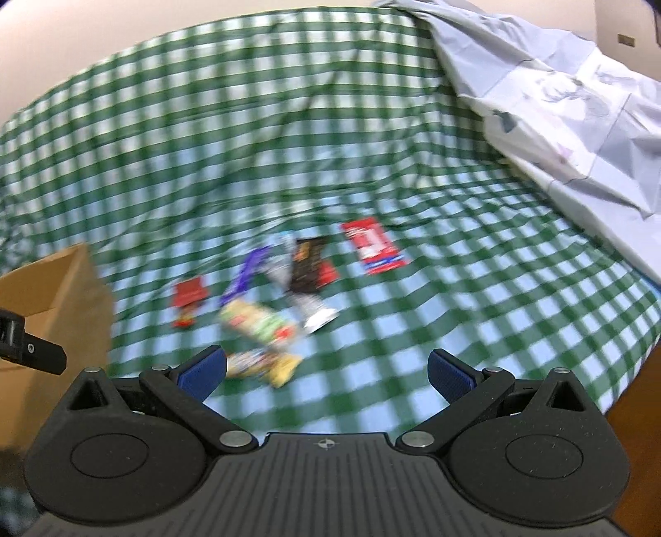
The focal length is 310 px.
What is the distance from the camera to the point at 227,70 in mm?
503

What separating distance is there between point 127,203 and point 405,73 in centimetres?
68.7

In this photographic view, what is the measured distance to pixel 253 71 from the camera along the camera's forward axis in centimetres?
51.8

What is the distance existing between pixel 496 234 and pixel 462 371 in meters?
0.488

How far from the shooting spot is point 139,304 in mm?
441

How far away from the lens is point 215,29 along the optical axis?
459mm

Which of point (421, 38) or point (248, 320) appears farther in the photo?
point (421, 38)

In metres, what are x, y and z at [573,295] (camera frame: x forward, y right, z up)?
(0.365, 0.378, -0.030)

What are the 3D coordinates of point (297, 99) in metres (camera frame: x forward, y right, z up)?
(0.553, -0.061, 0.358)

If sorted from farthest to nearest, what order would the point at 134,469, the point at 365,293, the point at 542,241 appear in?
the point at 542,241
the point at 365,293
the point at 134,469

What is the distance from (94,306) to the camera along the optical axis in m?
0.360

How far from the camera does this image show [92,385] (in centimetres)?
6.9

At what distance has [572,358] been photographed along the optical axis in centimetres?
29.0

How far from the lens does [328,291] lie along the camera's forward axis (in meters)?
0.432

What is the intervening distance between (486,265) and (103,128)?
780 mm

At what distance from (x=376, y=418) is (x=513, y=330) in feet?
0.694

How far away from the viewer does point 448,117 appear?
65.8cm

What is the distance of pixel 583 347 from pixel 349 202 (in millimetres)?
493

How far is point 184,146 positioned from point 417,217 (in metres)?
0.479

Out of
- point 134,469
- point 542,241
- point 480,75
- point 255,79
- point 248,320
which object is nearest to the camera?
point 134,469

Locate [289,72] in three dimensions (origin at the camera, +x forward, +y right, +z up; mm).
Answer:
(535, -80, 421)
